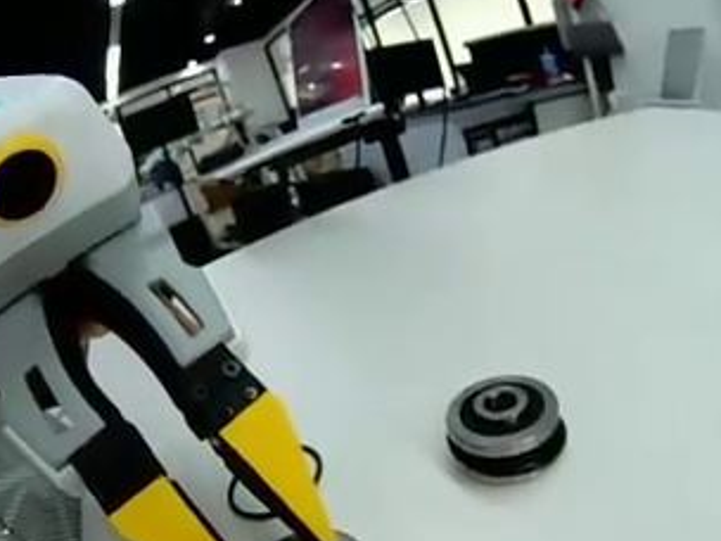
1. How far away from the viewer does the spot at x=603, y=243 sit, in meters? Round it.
Approx. 0.33 meters
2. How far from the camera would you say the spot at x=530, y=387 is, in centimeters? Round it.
Approx. 18 centimeters
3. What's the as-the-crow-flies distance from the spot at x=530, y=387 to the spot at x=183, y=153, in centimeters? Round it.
Approx. 430 centimeters
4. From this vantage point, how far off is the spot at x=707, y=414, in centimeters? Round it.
Approx. 15 centimeters
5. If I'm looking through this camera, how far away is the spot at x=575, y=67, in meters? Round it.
Approx. 2.40 meters
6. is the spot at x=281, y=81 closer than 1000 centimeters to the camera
Yes
